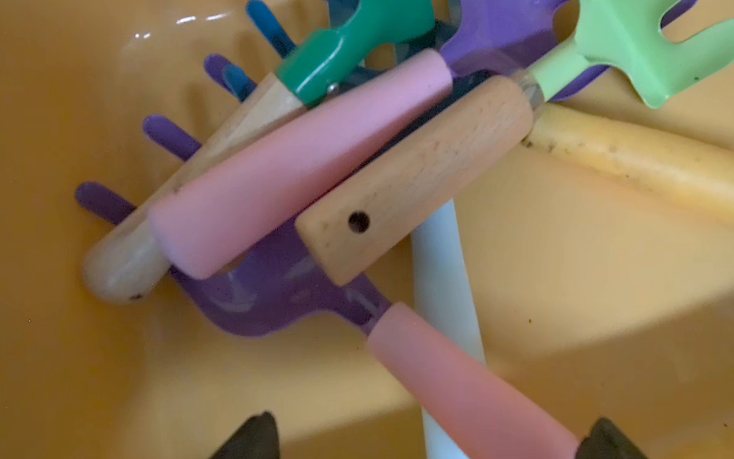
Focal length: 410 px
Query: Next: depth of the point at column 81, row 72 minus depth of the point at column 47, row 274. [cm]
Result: ~2.4 cm
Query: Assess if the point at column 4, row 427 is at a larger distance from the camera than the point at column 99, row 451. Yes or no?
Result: no
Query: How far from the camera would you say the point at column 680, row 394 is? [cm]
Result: ~14.2 cm
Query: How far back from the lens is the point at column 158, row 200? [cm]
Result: ~12.7 cm
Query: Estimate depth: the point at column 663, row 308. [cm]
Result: ~14.7 cm
